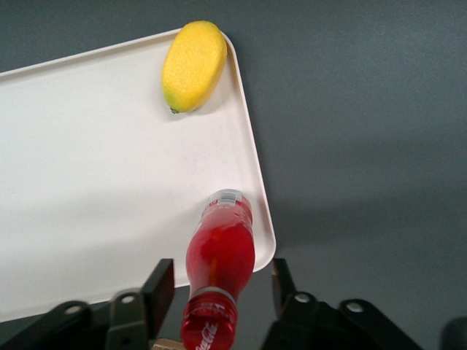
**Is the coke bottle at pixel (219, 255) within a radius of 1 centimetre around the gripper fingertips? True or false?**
false

